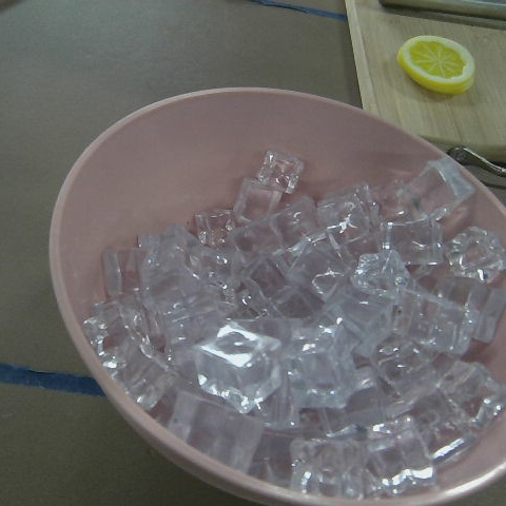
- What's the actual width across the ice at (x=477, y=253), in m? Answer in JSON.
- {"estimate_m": 0.025}
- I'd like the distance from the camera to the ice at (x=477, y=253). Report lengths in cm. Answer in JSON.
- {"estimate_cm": 23.0}
